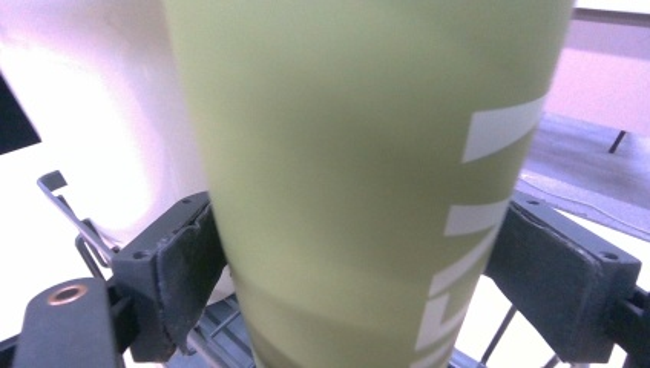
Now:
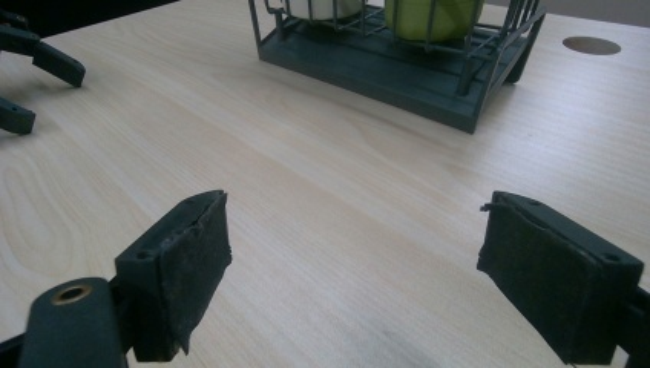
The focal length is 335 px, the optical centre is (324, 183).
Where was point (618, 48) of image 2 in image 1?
hidden
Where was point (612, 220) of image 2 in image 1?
out of view
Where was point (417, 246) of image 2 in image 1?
out of view
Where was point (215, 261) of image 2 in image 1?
on the gripper
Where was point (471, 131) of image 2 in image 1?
out of view
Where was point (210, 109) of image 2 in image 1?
out of view
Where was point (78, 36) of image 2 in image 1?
out of view
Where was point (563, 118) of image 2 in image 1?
out of view
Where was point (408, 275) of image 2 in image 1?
out of view
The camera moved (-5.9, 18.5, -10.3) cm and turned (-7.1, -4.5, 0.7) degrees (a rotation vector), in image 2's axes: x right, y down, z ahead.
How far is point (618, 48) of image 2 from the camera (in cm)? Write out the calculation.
Match in image 1: hidden, so can't triangulate
Depth ≈ 32.9 cm
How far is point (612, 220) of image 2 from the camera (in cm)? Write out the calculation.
Match in image 1: out of view, so can't triangulate
Depth ≈ 17.4 cm
